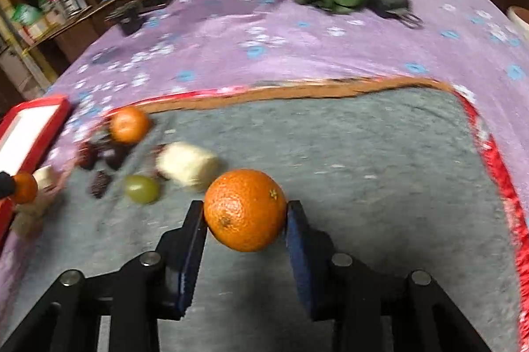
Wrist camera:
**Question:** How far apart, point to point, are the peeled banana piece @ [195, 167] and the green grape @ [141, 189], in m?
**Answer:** That's roughly 0.049 m.

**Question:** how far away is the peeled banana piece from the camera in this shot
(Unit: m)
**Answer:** The depth is 0.175 m.

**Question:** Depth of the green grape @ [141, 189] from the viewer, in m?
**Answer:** The green grape @ [141, 189] sits about 0.188 m away.

